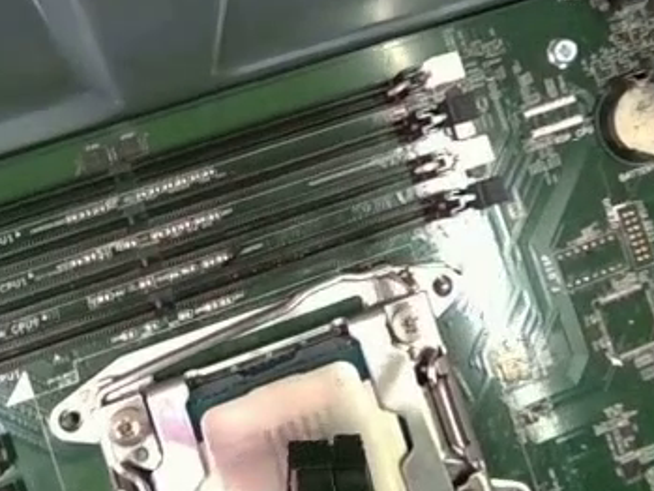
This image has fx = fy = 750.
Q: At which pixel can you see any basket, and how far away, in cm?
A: I'd need a view that shows the basket, and this one doesn't.
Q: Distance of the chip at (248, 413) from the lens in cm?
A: Around 17.2cm
